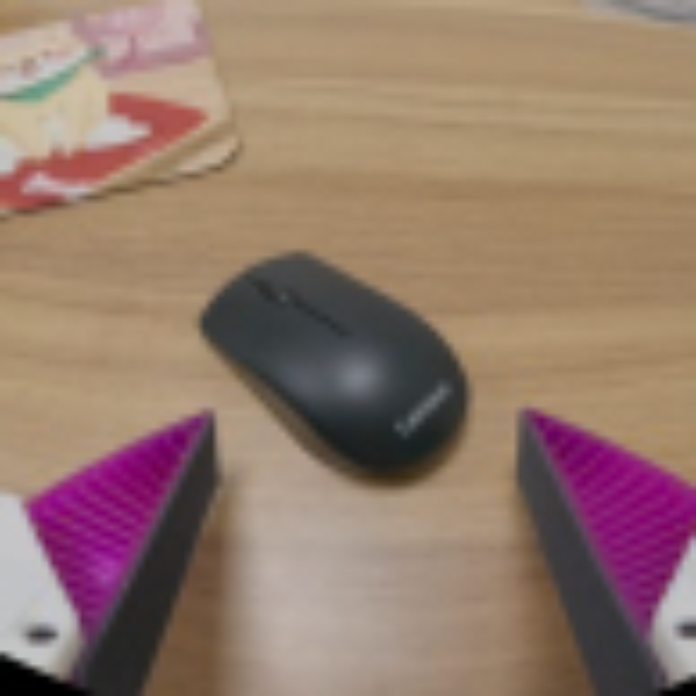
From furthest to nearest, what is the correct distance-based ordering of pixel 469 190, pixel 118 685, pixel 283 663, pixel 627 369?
pixel 469 190, pixel 627 369, pixel 283 663, pixel 118 685

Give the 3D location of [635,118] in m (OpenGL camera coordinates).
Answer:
(0.178, 0.134, -0.340)

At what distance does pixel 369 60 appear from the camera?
1.207 ft

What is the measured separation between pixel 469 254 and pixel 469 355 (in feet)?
0.178

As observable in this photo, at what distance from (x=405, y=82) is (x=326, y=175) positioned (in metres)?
0.099

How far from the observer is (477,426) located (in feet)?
0.766

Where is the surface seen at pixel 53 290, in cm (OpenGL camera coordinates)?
(-13.4, 2.0, -26.5)

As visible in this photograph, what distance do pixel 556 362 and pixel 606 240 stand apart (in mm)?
78

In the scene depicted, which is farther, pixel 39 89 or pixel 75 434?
pixel 39 89

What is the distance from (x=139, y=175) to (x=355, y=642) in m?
0.242

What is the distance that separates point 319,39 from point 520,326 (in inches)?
9.81

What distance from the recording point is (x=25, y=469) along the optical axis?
0.218 m

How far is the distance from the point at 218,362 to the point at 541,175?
190 millimetres

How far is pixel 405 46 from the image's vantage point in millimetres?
379

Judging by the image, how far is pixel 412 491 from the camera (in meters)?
0.220

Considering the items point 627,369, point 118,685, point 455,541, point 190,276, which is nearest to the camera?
point 118,685

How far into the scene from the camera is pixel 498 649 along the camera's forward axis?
18.7cm

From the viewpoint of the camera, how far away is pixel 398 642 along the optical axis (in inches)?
7.47

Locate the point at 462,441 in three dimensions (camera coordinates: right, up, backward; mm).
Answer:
(42, -36, -231)

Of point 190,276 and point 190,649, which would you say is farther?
point 190,276

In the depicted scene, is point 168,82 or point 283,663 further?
point 168,82

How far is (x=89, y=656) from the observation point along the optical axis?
0.254ft

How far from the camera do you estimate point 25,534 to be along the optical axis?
99 mm
